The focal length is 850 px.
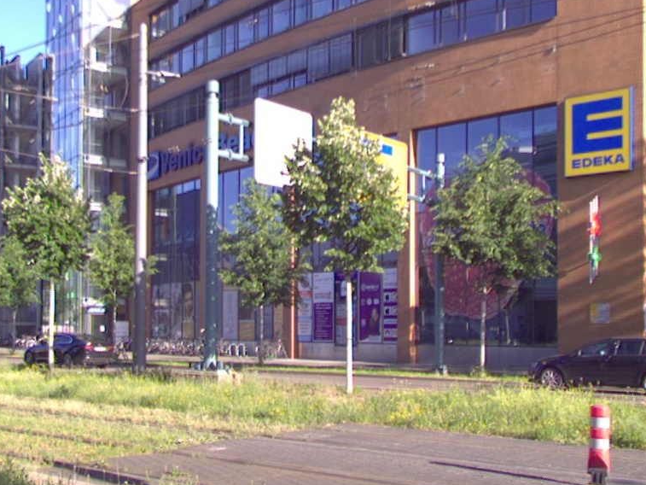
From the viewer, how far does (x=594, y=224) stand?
33262 mm

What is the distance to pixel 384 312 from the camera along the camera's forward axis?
4014 centimetres

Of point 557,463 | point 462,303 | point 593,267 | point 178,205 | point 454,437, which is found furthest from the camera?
point 178,205

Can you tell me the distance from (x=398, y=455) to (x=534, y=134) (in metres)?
27.0

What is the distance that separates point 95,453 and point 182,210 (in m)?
42.7

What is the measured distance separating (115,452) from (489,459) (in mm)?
4834

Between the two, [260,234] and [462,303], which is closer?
[260,234]

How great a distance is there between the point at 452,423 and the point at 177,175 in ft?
134

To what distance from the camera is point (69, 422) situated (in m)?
14.8

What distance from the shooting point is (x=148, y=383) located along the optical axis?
2130cm

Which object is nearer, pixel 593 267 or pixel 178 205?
pixel 593 267

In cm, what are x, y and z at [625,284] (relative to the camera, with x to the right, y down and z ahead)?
(1127, 160, 3294)

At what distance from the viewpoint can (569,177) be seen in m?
34.3

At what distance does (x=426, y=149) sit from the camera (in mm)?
40366

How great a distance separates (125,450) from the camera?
36.2ft

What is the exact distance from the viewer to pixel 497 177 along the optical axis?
29.4 meters

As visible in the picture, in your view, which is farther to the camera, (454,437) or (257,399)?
(257,399)

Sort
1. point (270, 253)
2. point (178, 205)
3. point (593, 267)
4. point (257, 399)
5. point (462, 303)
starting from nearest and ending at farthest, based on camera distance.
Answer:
point (257, 399) → point (593, 267) → point (270, 253) → point (462, 303) → point (178, 205)

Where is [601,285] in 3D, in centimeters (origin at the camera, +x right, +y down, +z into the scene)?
(1054, 164, 3343)

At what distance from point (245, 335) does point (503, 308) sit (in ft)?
53.2

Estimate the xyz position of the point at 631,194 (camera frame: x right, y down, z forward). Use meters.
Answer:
(11.44, -1.70, 33.06)

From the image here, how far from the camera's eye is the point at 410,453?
11323 millimetres

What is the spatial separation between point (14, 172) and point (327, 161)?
181 ft
